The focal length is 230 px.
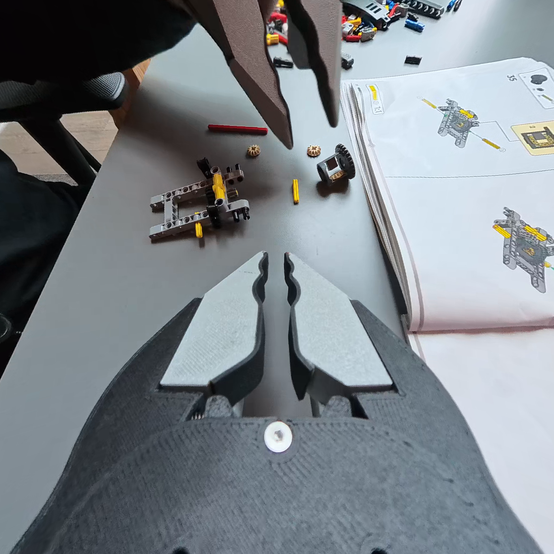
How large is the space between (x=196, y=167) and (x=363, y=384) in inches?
9.21

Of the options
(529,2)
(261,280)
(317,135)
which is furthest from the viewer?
(529,2)

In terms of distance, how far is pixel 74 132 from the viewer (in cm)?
139.9

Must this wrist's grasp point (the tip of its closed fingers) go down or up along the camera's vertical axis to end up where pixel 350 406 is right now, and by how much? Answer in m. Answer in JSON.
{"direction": "down", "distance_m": 0.047}

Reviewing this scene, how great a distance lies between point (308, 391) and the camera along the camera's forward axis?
7.4cm

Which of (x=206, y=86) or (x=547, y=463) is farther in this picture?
(x=206, y=86)

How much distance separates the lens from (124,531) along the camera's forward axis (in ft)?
0.124

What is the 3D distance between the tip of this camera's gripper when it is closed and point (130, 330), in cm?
11.9

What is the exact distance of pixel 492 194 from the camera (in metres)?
0.176

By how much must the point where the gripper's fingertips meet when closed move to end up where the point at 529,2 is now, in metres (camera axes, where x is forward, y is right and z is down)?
(0.123, 0.301, -0.313)

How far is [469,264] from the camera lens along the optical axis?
5.88 inches

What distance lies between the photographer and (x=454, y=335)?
0.144m

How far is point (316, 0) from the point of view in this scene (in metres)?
0.139

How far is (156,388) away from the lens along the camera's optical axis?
0.063 metres

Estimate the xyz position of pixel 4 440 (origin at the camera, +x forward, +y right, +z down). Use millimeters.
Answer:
(147, -173, 104)

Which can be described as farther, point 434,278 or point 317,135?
point 317,135

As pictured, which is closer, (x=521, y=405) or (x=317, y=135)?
(x=521, y=405)

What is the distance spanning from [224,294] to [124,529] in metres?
0.069

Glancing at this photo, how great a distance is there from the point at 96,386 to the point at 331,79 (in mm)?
261

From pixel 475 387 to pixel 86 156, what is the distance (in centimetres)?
103.2

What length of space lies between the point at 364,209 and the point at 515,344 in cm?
13.0

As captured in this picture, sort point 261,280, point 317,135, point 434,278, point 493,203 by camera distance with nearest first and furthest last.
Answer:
point 261,280 < point 434,278 < point 493,203 < point 317,135

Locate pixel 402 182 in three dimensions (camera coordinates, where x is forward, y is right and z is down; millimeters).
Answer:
(182, 99, -74)

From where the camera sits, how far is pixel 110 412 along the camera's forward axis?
0.188 ft

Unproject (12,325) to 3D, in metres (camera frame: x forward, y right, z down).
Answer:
(0.210, -0.239, 0.044)

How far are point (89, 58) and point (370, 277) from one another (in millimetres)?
358

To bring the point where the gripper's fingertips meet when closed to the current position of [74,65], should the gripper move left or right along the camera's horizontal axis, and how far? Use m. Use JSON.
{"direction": "left", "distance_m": 0.218}
